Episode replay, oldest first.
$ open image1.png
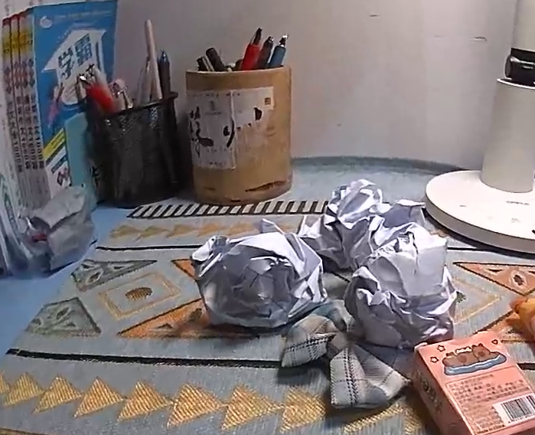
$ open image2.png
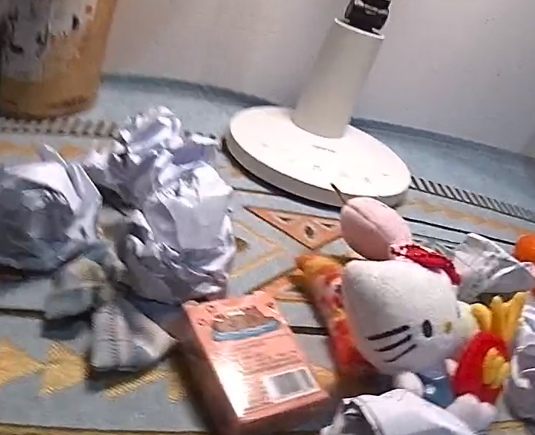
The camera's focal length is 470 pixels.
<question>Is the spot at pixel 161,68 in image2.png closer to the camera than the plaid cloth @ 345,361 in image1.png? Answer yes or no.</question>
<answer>no</answer>
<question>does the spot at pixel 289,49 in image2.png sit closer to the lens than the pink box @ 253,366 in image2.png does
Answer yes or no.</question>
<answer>no</answer>
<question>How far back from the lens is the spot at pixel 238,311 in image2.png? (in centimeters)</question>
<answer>19.2 cm</answer>
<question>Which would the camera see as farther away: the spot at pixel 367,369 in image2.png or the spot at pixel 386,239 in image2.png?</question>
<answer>the spot at pixel 386,239 in image2.png</answer>
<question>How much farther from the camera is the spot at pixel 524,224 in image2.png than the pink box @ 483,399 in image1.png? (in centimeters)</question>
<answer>27.7 cm</answer>
